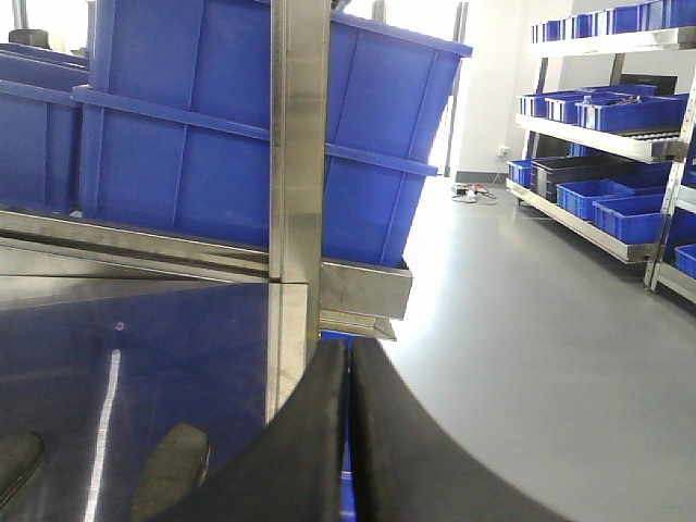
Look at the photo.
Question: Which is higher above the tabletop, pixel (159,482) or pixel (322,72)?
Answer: Pixel (322,72).

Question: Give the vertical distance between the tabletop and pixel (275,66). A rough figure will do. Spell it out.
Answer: Ten inches.

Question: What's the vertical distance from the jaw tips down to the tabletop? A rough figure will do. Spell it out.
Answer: Eight inches.

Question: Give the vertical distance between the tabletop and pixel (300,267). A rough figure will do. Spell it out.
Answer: One inch.

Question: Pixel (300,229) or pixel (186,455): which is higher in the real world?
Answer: Pixel (300,229).

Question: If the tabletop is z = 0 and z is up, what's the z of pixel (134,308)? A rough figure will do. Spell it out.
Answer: Zero inches.

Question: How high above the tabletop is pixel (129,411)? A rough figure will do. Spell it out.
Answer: Zero inches.

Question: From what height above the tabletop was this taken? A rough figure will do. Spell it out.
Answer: Ten inches.

